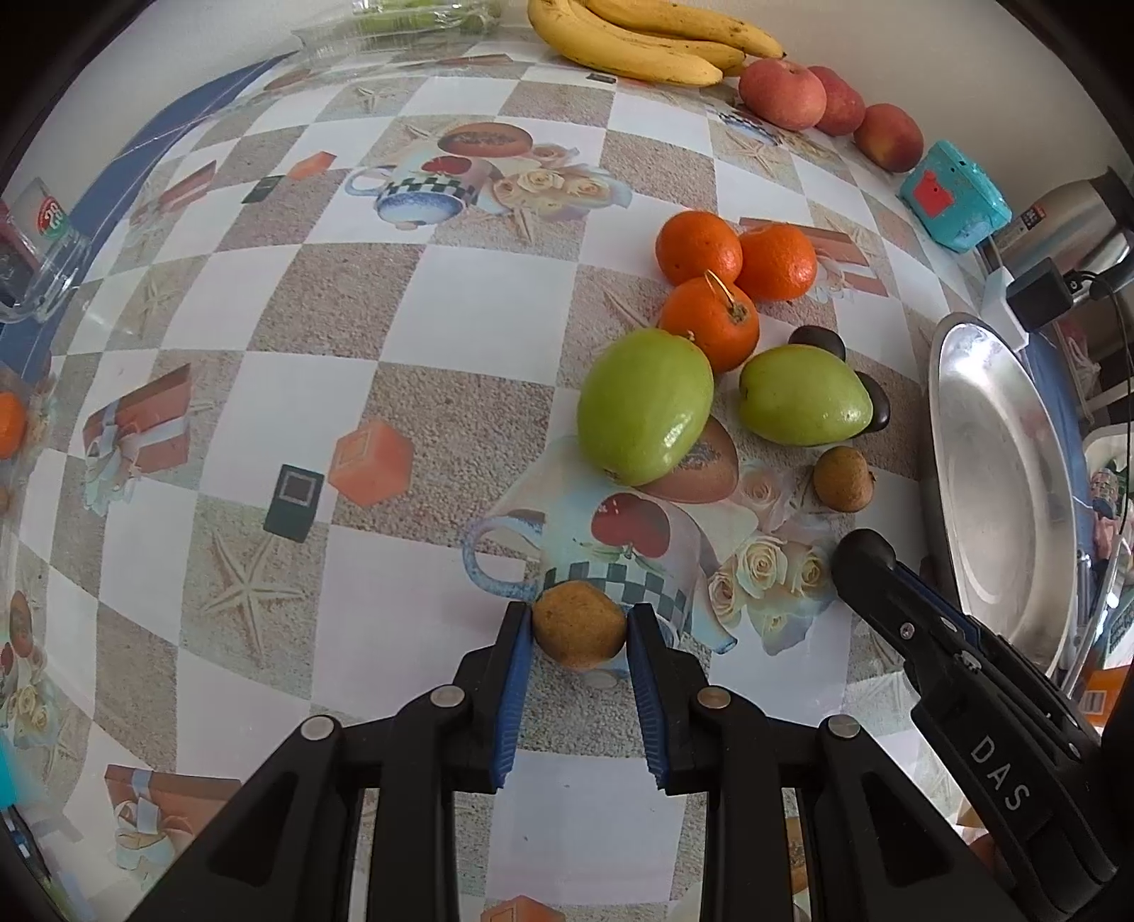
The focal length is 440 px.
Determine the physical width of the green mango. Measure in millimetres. 37 millimeters.
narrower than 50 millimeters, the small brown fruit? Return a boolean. True
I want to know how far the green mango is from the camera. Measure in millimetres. 115 millimeters.
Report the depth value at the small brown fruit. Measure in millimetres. 111 millimeters.
